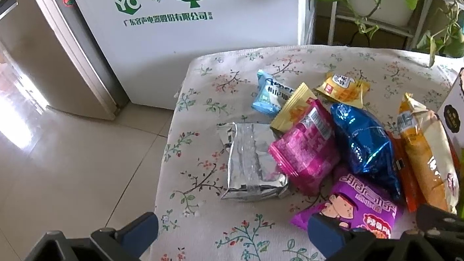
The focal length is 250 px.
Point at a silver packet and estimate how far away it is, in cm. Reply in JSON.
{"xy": [251, 163], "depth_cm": 23.6}
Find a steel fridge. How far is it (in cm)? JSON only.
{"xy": [39, 35], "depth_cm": 45.1}
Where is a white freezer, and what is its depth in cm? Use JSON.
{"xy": [177, 2], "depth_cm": 37.4}
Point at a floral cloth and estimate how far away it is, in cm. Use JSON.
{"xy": [204, 94], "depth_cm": 34.6}
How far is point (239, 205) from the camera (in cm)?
24.5
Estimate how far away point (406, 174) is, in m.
0.203
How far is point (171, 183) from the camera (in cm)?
27.1
